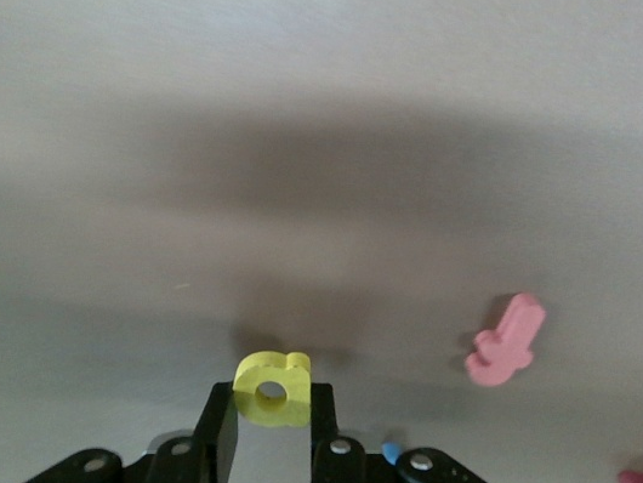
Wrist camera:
From the lens, the surface at (x=396, y=10) is about 0.122 m away.
The distance from the camera to the surface at (x=525, y=179) is 0.140 m.
The distance between the lens and the surface at (x=268, y=295) is 0.153 m.
The distance separating the surface at (x=223, y=420) and the surface at (x=396, y=10) is roughly 0.124 m.
As the crow flies, the surface at (x=499, y=102) to the surface at (x=531, y=246) is 0.047 m.
The surface at (x=499, y=102) sits 0.132 m from the camera.
